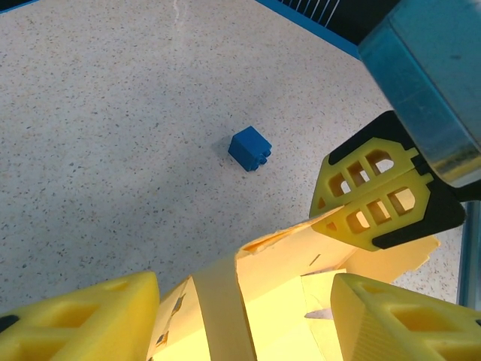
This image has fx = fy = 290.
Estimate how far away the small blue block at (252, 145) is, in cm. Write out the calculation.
Physical size ≈ 4.2 cm
Endpoints: (237, 161), (261, 137)
Size in pixels = sqrt((261 - 237)^2 + (161 - 137)^2) = 34 px
Depth = focal length * physical size / size in pixels = 290 * 4.2 / 34 = 35.8 cm
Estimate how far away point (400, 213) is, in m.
0.123
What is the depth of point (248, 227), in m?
0.326
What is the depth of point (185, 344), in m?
0.230
